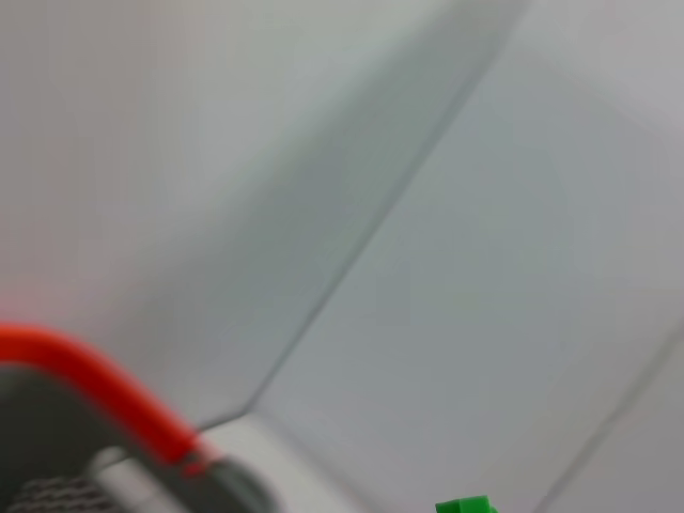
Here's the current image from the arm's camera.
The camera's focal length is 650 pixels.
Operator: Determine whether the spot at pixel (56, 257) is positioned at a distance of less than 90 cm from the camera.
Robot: Yes.
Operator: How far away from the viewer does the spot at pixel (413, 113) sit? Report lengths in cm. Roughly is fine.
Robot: About 79 cm.
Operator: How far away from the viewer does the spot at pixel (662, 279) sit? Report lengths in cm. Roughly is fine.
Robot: About 79 cm.
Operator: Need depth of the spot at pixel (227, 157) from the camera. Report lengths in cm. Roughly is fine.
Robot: About 52 cm.
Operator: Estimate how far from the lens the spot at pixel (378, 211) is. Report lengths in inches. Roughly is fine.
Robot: About 34 in.
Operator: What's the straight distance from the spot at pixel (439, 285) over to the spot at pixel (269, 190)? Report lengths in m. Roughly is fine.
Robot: About 0.33 m.
